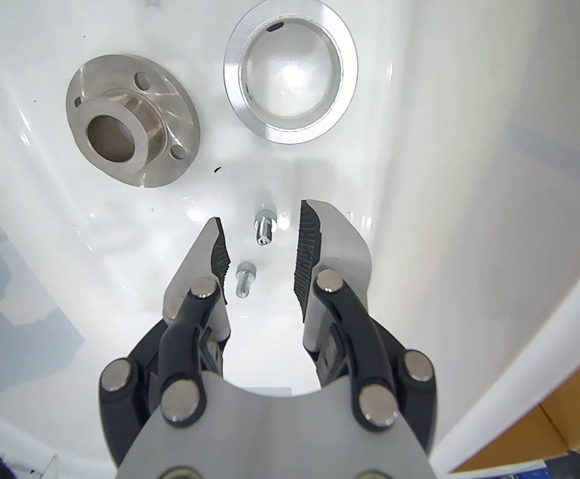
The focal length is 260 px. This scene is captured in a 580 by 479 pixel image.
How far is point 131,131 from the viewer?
0.300ft

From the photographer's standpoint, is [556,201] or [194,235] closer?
[556,201]

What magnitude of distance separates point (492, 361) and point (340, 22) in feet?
0.545

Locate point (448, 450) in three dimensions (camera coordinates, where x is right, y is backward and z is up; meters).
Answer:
(0.060, -0.099, -0.081)

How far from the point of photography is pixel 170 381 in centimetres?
6.2

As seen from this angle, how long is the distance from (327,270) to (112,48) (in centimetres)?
12.0

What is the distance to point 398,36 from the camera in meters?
0.094

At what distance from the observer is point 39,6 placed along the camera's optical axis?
0.269 feet

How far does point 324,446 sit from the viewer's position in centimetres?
5.4

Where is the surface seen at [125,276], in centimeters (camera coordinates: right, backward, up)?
(-11.4, -17.4, -2.5)

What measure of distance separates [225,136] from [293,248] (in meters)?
0.075

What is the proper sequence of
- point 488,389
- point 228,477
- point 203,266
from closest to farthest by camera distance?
1. point 228,477
2. point 488,389
3. point 203,266

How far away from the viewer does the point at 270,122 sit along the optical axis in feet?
0.337

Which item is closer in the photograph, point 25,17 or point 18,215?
point 25,17

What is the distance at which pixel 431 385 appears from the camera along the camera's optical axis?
0.068 metres

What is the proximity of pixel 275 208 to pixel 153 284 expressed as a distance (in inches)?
4.24

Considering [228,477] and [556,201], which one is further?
[556,201]

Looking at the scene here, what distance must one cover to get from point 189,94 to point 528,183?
150 mm

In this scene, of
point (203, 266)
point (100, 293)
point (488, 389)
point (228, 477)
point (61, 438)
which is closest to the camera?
point (228, 477)

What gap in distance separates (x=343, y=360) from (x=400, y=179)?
0.097 m

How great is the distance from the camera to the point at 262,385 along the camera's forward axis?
28.1 centimetres

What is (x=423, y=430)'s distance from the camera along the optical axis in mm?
61

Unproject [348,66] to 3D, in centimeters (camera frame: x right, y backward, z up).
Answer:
(2.0, -8.8, 6.2)
